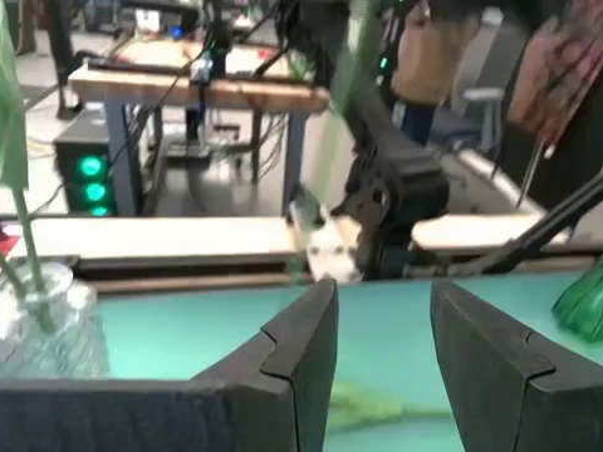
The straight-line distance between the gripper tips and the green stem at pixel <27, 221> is 18.6 cm.
